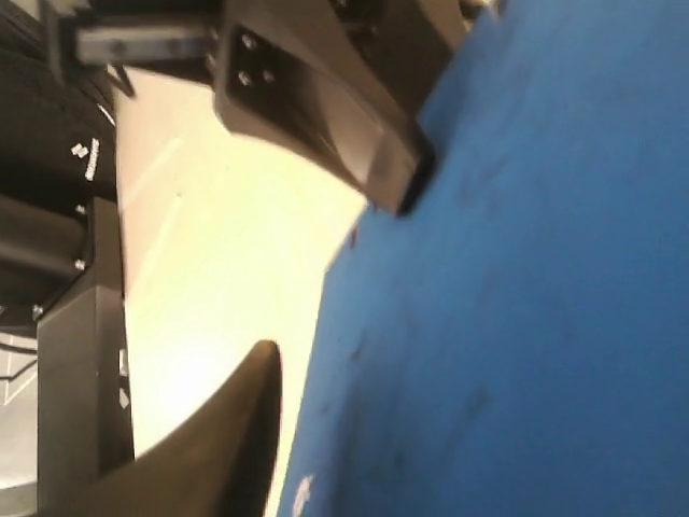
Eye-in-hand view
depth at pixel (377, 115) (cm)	13.7
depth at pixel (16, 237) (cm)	45.7
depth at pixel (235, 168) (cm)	44.2
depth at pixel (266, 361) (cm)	10.3
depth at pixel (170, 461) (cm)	7.1
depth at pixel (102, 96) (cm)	64.5
